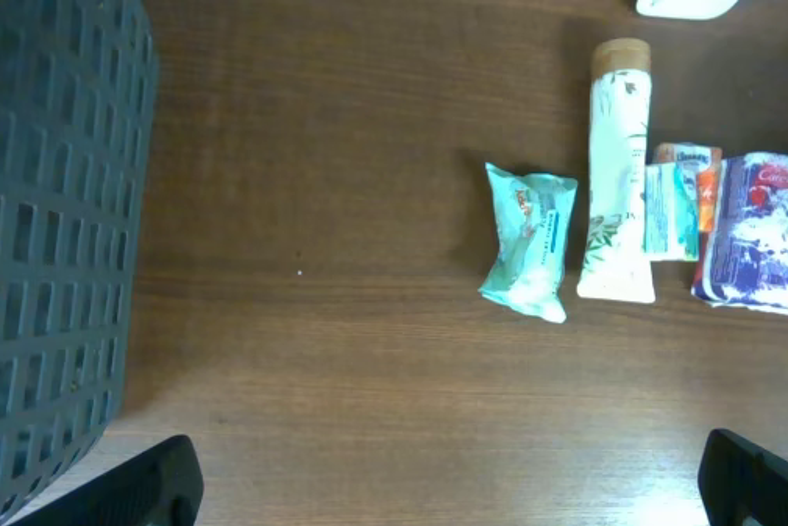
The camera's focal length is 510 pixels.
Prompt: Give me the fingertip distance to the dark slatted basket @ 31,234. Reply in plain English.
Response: It's 25.4 cm.

